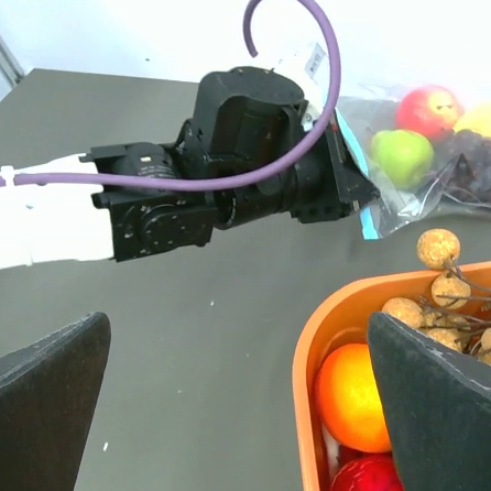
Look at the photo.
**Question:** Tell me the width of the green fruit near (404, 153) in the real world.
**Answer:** about 3.0 in

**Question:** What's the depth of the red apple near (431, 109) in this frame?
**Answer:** about 20.8 in

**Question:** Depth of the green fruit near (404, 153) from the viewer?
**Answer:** about 19.9 in

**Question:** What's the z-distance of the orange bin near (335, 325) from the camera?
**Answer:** about 12.1 in

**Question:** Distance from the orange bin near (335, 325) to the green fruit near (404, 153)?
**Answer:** about 11.4 in

